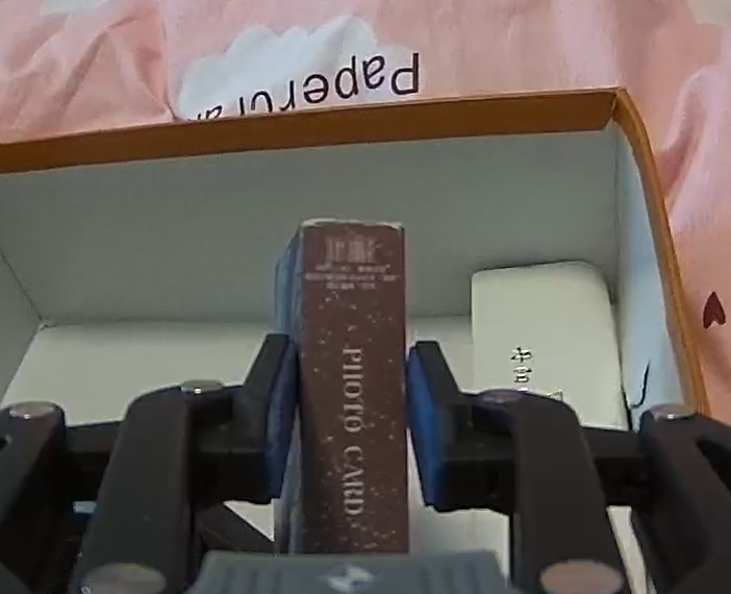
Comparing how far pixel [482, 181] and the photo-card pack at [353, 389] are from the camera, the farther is pixel [482, 181].
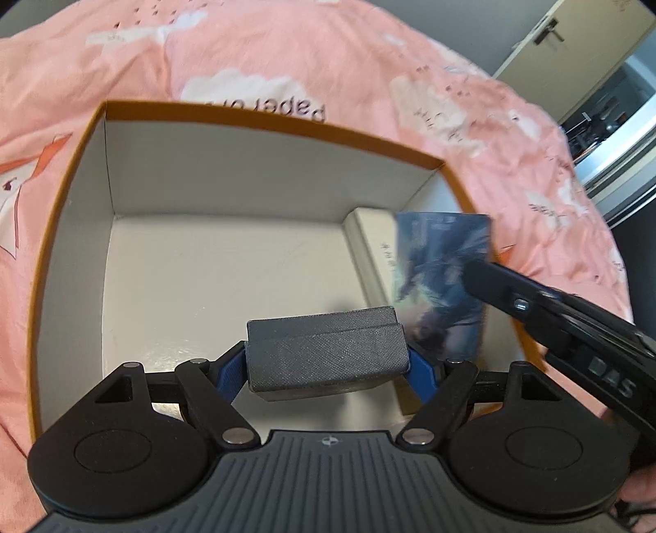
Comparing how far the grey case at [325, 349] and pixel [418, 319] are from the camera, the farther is pixel [418, 319].
